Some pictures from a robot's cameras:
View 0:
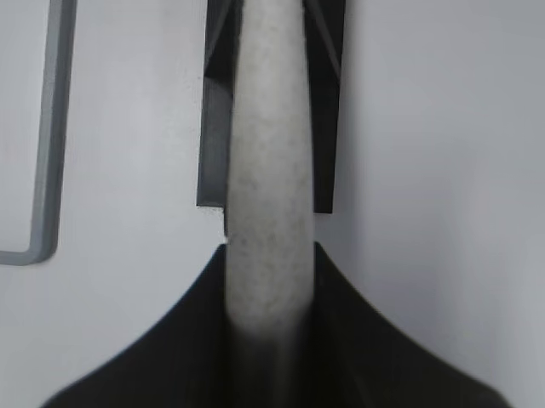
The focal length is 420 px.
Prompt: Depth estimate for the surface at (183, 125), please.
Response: The camera is 24 centimeters from the surface at (183, 125).

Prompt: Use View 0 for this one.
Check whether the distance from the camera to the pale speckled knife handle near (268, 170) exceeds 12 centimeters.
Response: Nope.

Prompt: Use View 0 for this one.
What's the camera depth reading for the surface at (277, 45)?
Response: The camera is 9 centimeters from the surface at (277, 45).

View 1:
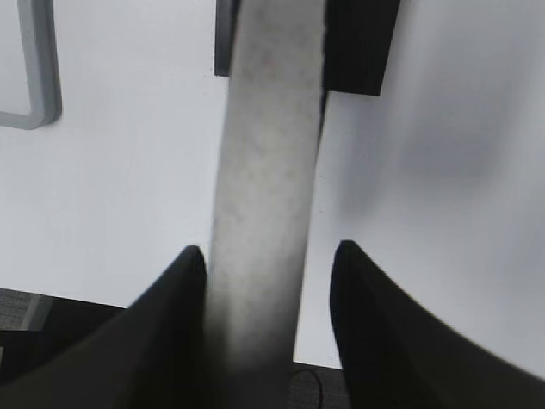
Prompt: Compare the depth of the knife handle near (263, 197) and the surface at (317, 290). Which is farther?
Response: The surface at (317, 290) is deeper.

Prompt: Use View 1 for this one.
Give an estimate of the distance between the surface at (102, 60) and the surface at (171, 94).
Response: Close to 4 centimeters.

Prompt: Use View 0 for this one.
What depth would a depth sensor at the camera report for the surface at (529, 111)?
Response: I'd estimate 24 centimeters.

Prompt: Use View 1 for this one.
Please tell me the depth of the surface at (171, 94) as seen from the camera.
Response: Close to 21 centimeters.

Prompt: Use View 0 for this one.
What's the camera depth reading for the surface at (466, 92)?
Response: It's roughly 24 centimeters from the lens.

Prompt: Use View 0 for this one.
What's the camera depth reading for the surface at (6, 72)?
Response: Its depth is about 23 centimeters.

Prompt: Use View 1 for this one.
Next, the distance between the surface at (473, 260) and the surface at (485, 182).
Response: 5 centimeters or so.

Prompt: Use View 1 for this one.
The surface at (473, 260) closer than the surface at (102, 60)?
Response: Nope.

